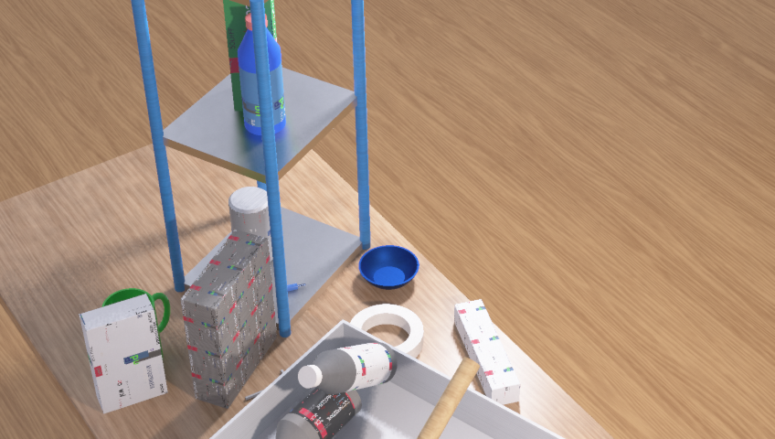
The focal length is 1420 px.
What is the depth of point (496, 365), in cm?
208.5
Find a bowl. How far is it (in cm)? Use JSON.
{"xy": [388, 266], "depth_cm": 230.4}
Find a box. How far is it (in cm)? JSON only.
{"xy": [486, 352], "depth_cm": 210.5}
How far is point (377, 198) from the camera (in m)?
3.581
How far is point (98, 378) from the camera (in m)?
2.026
